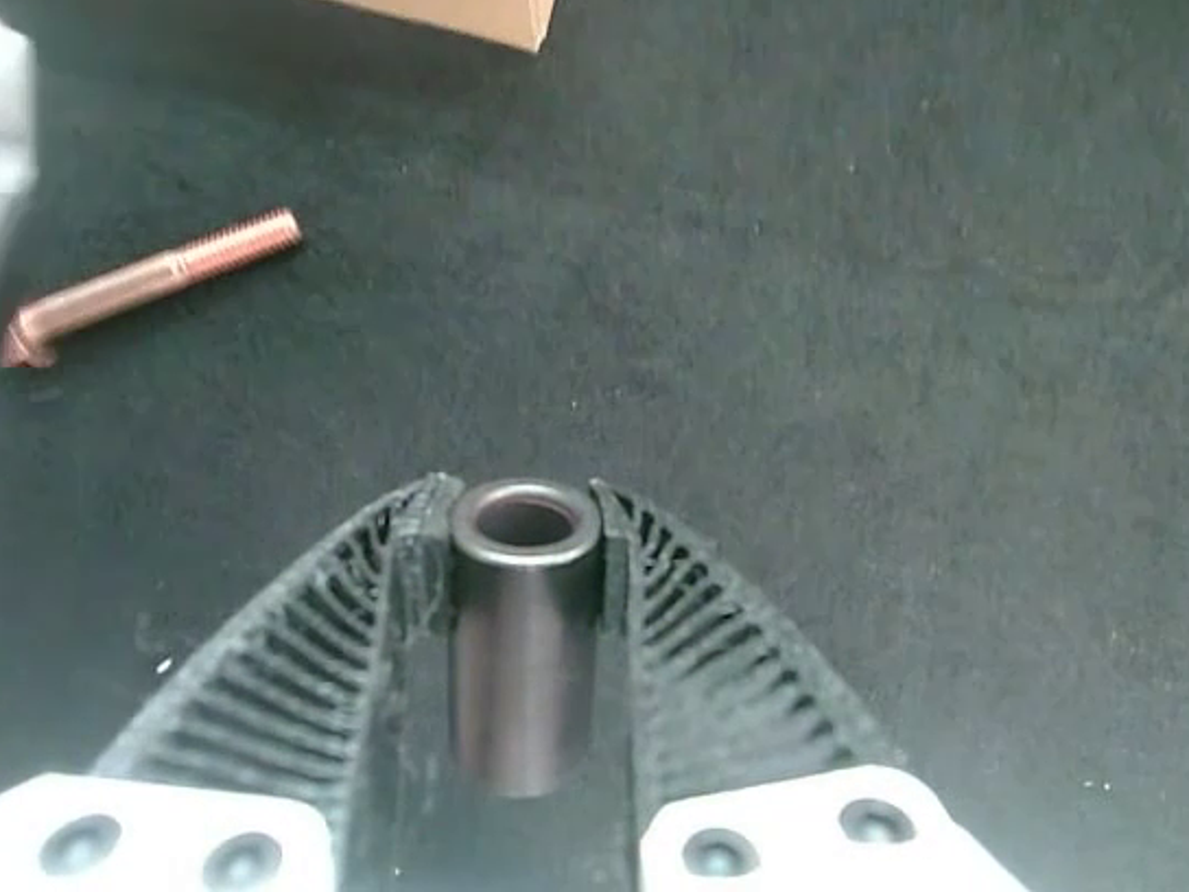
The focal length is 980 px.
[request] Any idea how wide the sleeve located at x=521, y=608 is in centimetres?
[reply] 1.8
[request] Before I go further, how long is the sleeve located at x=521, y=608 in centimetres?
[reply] 4.3
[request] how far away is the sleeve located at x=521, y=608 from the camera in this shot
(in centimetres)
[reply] 11.8
